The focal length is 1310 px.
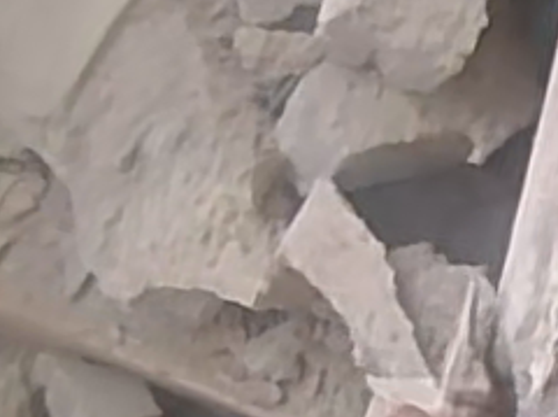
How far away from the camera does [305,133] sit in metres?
0.758

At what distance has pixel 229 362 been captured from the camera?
0.890m

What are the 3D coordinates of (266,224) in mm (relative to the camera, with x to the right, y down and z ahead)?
(-7, 10, 775)

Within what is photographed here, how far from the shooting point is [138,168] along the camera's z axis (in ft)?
2.683

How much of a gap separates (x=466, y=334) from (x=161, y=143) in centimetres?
27.9

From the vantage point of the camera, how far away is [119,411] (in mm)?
963

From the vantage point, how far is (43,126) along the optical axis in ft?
2.776

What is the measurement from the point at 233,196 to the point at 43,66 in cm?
16.0

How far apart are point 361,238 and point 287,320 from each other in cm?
14.2

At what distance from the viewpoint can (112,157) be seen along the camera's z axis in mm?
828

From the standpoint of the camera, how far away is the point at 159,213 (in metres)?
0.818

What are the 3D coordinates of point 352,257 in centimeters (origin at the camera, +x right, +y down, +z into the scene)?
(4.2, 2.8, 75.1)

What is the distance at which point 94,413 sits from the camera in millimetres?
955

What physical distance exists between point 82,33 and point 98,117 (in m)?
0.053

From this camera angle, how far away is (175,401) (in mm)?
1037

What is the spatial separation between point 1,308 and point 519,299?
0.457 m

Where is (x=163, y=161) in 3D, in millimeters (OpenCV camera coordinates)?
(-71, -29, 806)

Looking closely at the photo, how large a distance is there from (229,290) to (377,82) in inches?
6.20

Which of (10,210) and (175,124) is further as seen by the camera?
(10,210)
